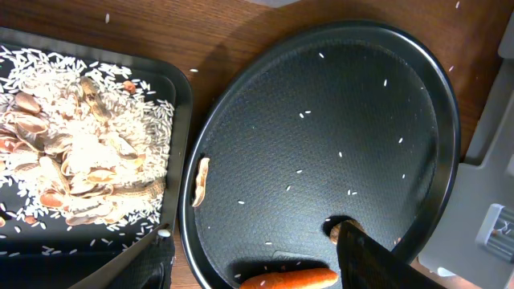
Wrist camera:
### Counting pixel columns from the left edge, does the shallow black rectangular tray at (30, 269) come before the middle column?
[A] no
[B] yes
[B] yes

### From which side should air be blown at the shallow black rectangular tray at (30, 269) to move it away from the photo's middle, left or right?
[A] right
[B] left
[A] right

